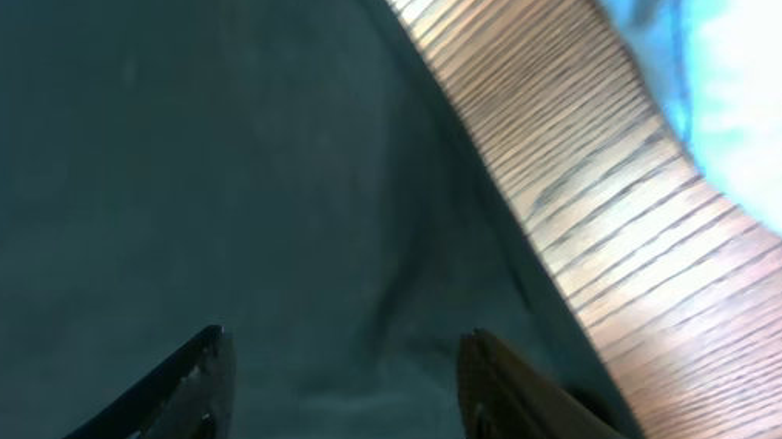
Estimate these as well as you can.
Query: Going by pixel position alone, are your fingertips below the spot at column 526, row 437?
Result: No.
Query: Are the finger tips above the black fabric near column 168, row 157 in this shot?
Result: No.
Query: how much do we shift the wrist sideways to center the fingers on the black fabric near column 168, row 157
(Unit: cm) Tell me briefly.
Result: Probably 7.8 centimeters left.
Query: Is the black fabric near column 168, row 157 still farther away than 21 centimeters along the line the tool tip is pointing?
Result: no
